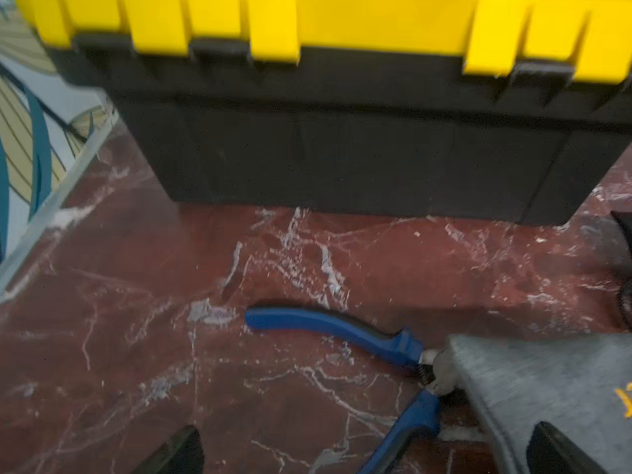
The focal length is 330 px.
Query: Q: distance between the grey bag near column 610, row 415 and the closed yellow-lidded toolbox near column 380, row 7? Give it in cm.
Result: 18.2
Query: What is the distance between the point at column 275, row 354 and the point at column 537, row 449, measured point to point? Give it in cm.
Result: 15.6
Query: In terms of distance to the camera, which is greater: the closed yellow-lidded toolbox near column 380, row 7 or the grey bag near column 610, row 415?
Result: closed yellow-lidded toolbox
